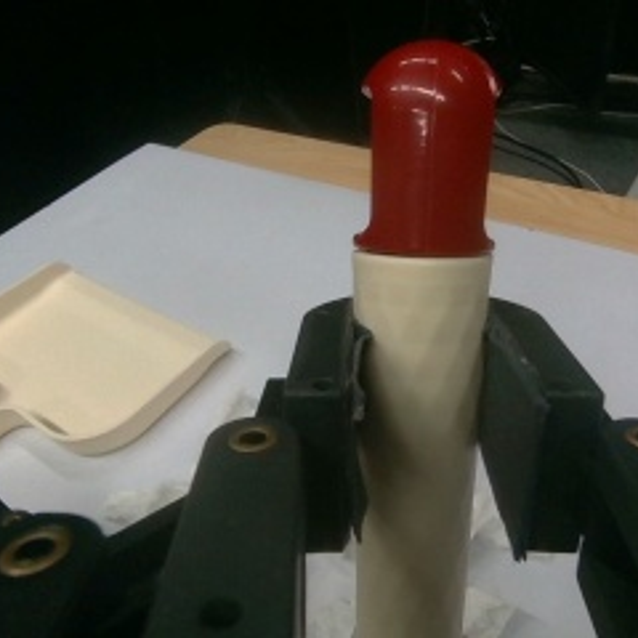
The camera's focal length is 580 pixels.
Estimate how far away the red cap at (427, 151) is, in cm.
8.4
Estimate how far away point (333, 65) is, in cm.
164.5
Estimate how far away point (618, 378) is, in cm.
30.5
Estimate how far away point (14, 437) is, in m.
0.321
